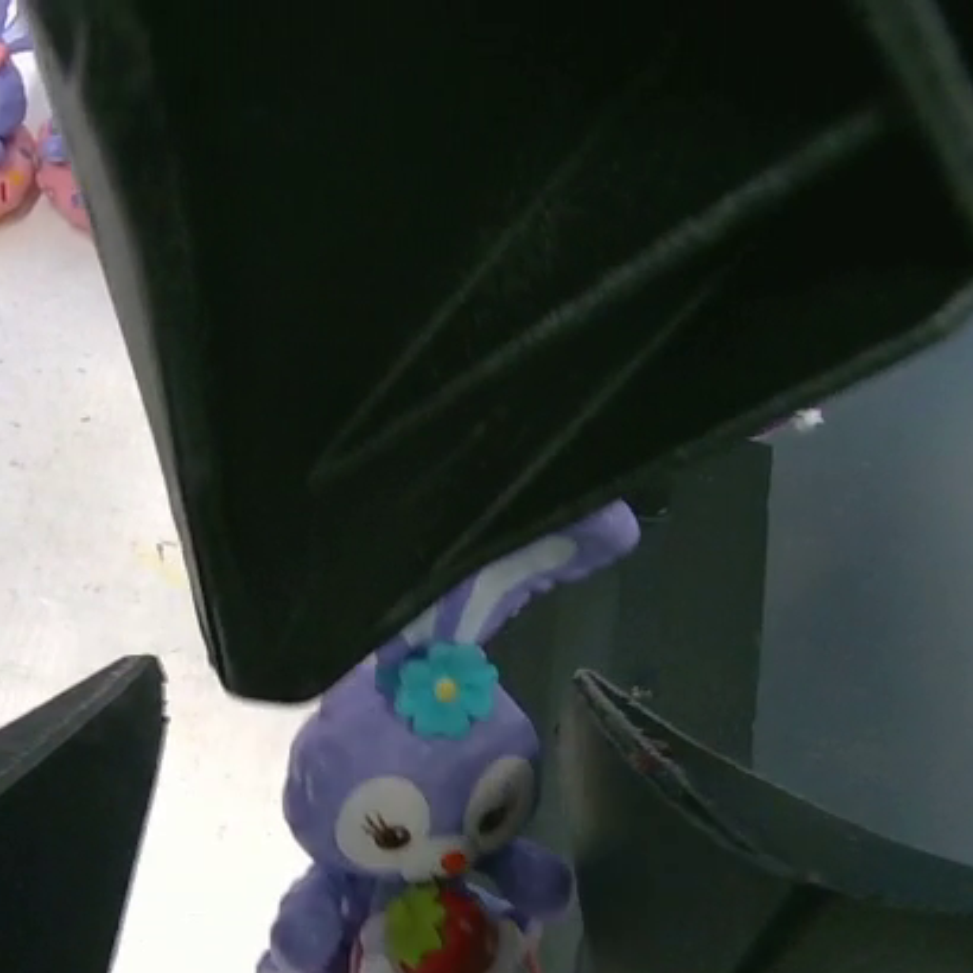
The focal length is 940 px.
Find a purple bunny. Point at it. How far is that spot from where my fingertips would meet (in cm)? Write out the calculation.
Where the fingertips would meet: at (357, 687), depth ≈ 14.9 cm
Purple bunny: at (411, 760), depth ≈ 11.7 cm
Ahead = object depth − fingertip depth = 11.7 − 14.9 = -3.2 cm
Right of the fingertips ≈ 0.8 cm
Down from the fingertips ≈ 0.6 cm
Straight-line distance = √(ahead² + right² + down²) = √((-3.2)² + 0.8² + 0.6²) = 3.4 cm
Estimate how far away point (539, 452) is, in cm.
8.6
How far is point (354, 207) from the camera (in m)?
0.062
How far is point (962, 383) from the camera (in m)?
0.497
